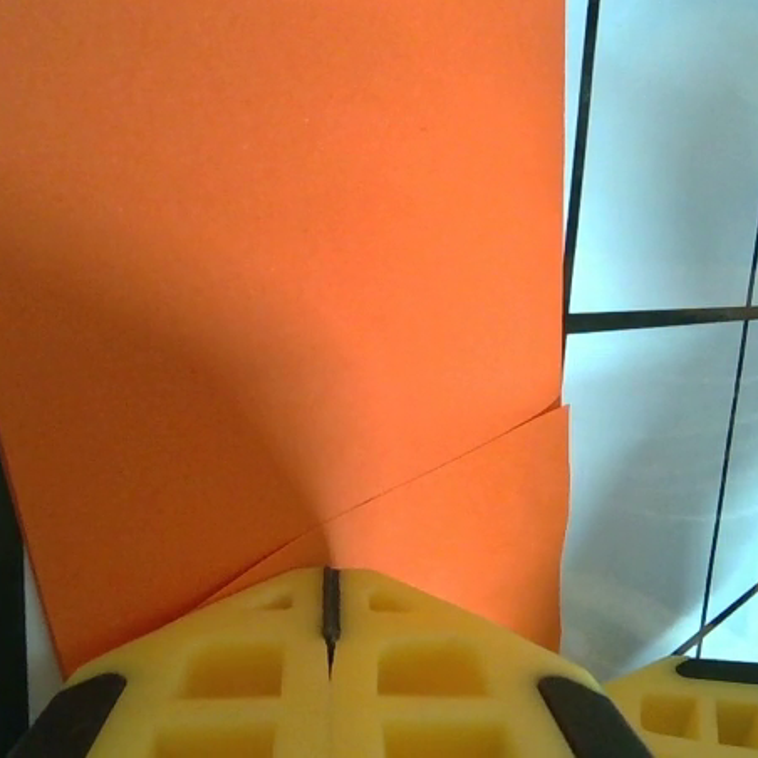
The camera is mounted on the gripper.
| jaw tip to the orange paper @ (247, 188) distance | 5.7 centimeters |
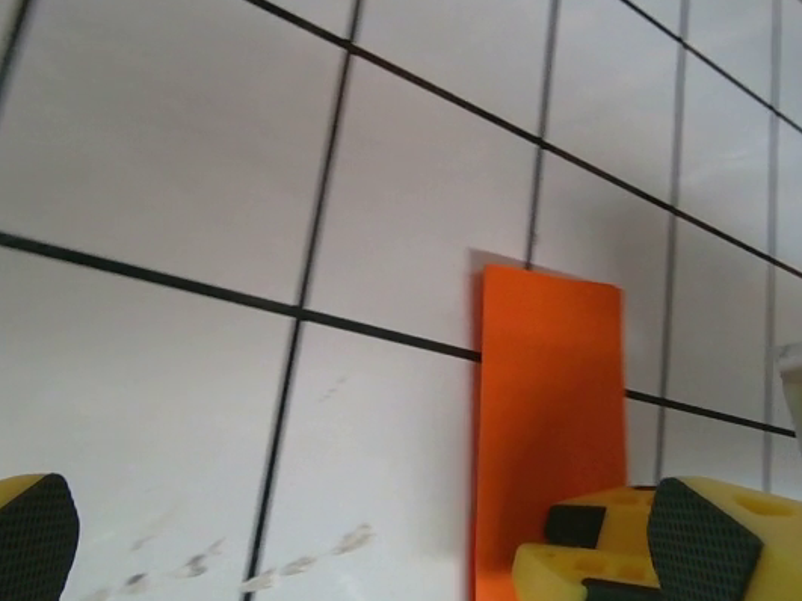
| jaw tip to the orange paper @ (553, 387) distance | 18.0 centimeters |
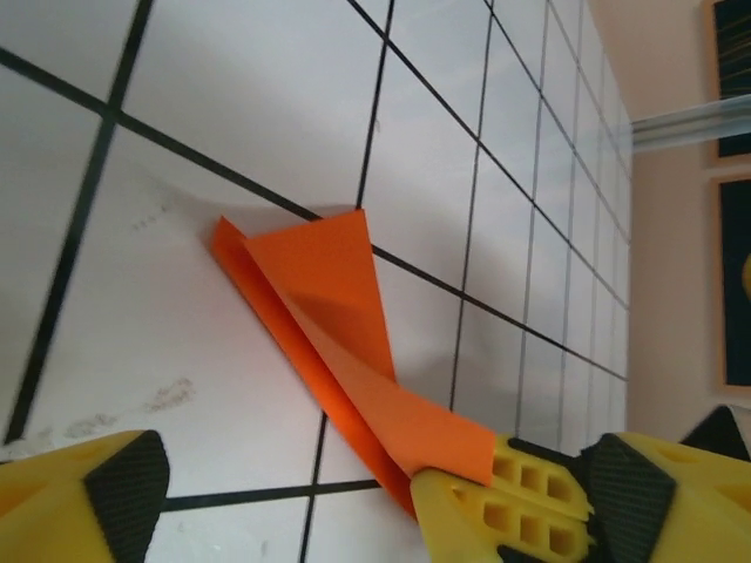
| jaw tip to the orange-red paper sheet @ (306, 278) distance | 8.9 centimeters |
